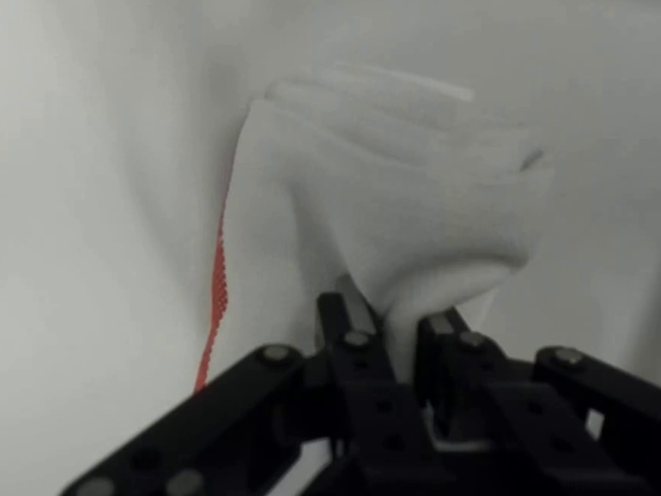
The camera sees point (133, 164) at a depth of 20.5cm.
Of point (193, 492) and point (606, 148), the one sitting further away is point (606, 148).
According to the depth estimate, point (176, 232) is 20.8cm from the camera.
